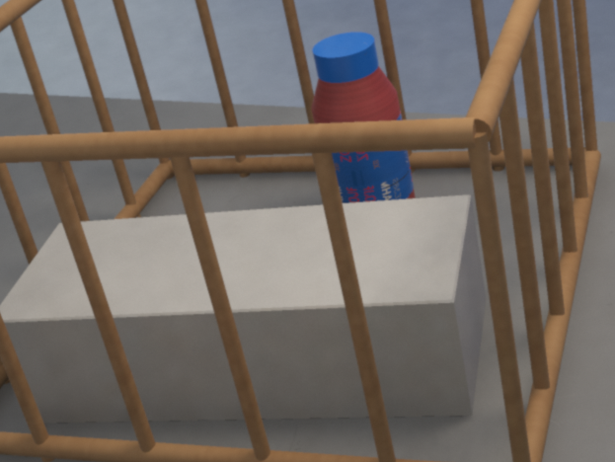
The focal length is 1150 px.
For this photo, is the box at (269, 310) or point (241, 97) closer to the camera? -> box at (269, 310)
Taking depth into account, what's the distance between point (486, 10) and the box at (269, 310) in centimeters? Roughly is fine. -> 214
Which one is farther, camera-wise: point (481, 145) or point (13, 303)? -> point (13, 303)
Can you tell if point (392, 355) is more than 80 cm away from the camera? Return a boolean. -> false
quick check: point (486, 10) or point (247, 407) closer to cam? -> point (247, 407)
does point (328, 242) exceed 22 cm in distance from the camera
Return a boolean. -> true
